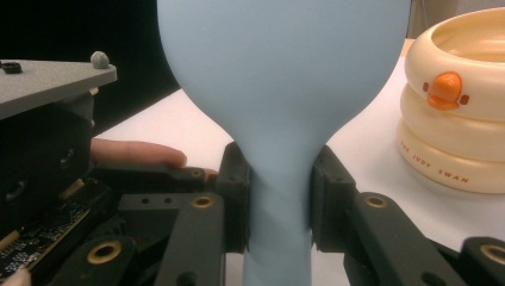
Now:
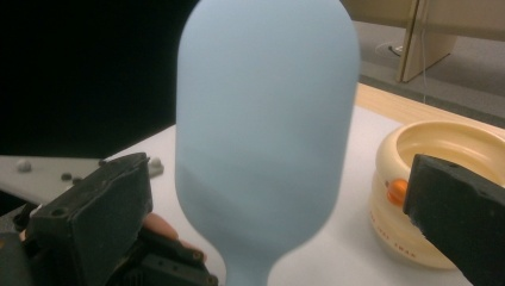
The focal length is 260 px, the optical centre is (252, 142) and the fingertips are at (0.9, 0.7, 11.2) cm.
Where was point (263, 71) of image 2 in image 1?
out of view
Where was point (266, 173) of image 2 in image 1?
out of view
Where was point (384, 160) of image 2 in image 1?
[416, 60]
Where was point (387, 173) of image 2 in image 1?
[424, 73]
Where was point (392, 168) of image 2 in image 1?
[431, 65]
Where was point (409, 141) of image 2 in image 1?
[445, 46]
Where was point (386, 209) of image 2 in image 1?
[425, 124]
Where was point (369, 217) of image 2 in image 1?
[401, 149]
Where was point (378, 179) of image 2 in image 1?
[410, 90]
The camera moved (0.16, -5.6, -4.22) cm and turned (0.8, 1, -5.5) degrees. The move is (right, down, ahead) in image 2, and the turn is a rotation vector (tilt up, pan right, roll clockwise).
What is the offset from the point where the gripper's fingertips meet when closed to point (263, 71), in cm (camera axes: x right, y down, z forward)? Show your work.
Same point in image 1: out of view, so can't triangulate
Depth by eye: about 9.8 cm
Right of the camera = (x - centre x) * depth / focal length = (263 - 252) * 9.8 / 260 = 0.4 cm
Down from the camera = (y - centre y) * depth / focal length = (71 - 142) * 9.8 / 260 = -2.7 cm
From the fingertips = (right, down, depth) - fingertips = (0.4, -2.7, 9.8) - (0.9, 0.7, 11.2) = (-0.5, -3.4, -1.4) cm
Would closing now pinch that exact spot? no
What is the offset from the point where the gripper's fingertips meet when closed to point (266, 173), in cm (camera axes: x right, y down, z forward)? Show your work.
Same point in image 1: out of view, so can't triangulate
Depth by eye: about 10.5 cm
Right of the camera = (x - centre x) * depth / focal length = (266 - 252) * 10.5 / 260 = 0.6 cm
Down from the camera = (y - centre y) * depth / focal length = (173 - 142) * 10.5 / 260 = 1.3 cm
From the fingertips = (right, down, depth) - fingertips = (0.6, 1.3, 10.5) - (0.9, 0.7, 11.2) = (-0.3, 0.6, -0.7) cm
Would closing now pinch that exact spot? yes
